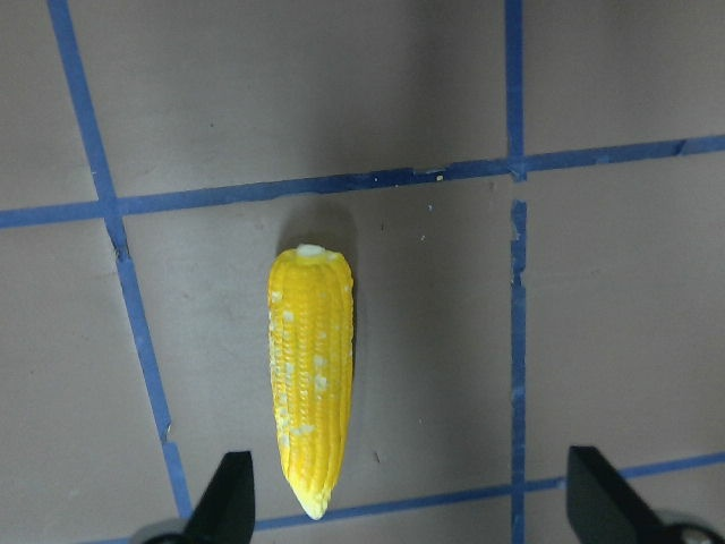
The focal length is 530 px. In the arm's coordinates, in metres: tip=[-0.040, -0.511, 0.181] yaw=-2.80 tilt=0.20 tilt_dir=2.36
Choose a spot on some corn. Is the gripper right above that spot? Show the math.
Corn: at (310, 278)
Going straight down, the gripper lands at: (361, 285)
Gap right in the picture ~ -0.030 m
Gap up in the picture ~ 0.020 m
Picture right, in the arm's axes = (cos(yaw), sin(yaw)) = (cos(-2.80), sin(-2.80)) = (-0.942, -0.335)
Picture up, in the arm's axes = (-sin(yaw), cos(yaw)) = (0.335, -0.942)
Move = gap right * picture right + gap up * picture up = -0.030 * (-0.942, -0.335) + 0.020 * (0.335, -0.942) = (0.035, -0.009) m
New position = tip + move = (-0.040, -0.511) + (0.035, -0.009) = (-0.005, -0.520) m
Distance to move = sqrt(0.035**2 + (-0.009)**2) = 0.036 m
Lined up (within 0.02 m)? 0.036 >= 0.02, so no
